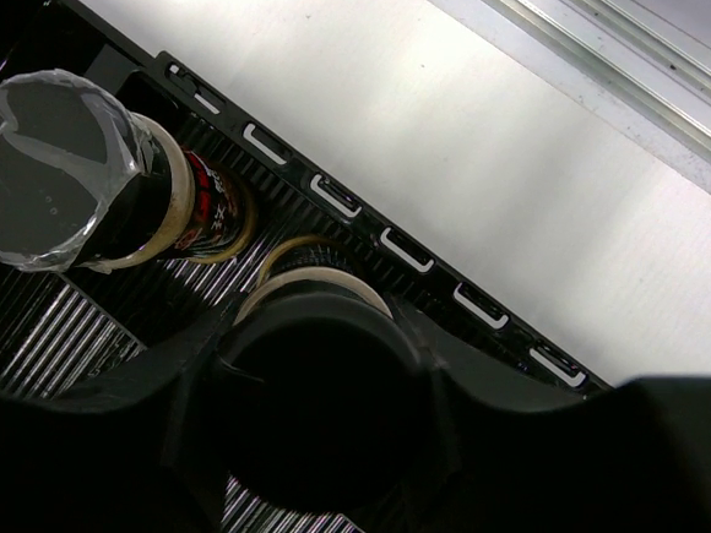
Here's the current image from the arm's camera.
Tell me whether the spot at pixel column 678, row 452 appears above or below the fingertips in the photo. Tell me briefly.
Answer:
In the photo, the spot at pixel column 678, row 452 is below the fingertips.
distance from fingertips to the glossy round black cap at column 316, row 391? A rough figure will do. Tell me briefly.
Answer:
It's 58 mm.
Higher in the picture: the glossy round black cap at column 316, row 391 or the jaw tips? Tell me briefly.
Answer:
The jaw tips are higher in the picture.
